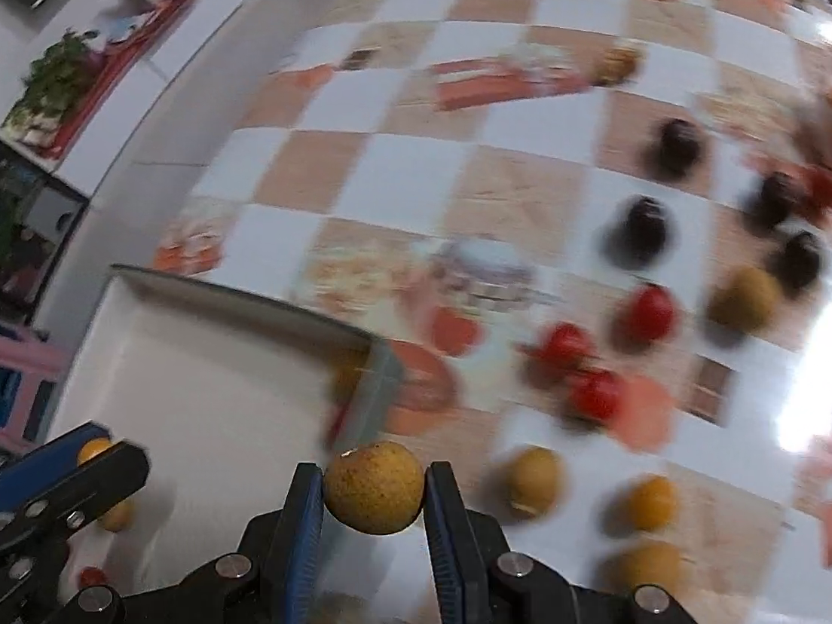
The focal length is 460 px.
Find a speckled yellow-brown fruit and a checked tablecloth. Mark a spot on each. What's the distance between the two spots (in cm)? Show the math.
Speckled yellow-brown fruit: pixel (376, 484), depth ≈ 11.2 cm
Checked tablecloth: pixel (419, 165), depth ≈ 24.0 cm
Gap across the image ≈ 14.2 cm
Depth gap = 24.0 - 11.2 = 12.8 cm
Straight-line distance = √(gap across the image² + depth gap²) = √(14.2² + 12.8²) = 19.1 cm
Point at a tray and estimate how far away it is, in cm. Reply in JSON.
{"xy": [202, 366], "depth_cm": 25.1}
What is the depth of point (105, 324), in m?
0.274
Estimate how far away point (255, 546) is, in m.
0.086
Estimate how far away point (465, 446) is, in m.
0.187
